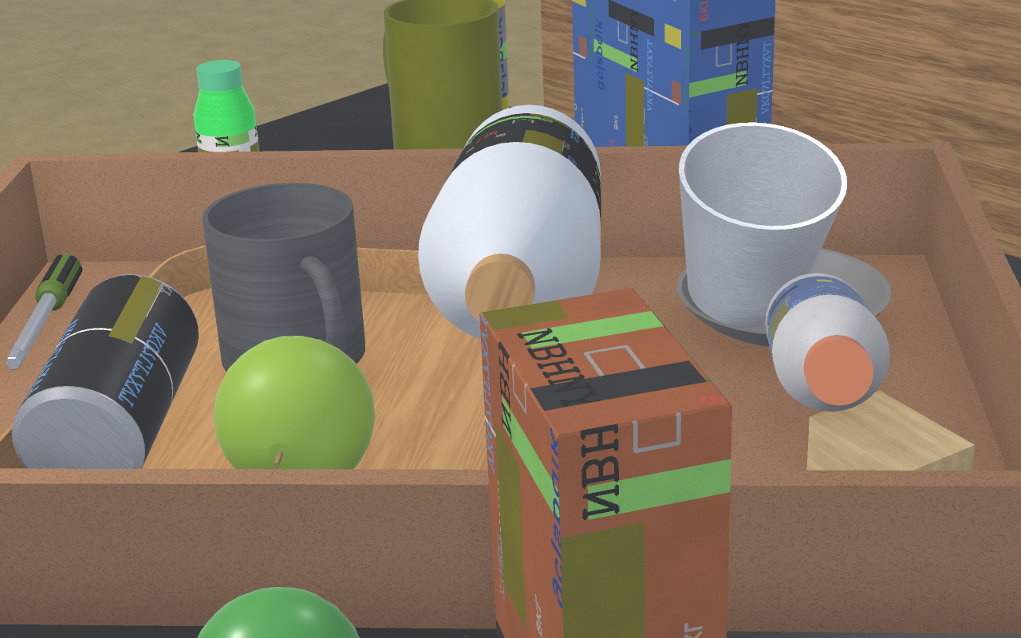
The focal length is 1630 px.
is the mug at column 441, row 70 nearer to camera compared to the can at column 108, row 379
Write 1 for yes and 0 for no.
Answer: 0
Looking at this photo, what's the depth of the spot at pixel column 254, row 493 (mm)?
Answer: ~695 millimetres.
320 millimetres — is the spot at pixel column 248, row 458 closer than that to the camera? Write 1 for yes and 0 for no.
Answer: 0
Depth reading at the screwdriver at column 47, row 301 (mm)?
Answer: ~1000 millimetres.
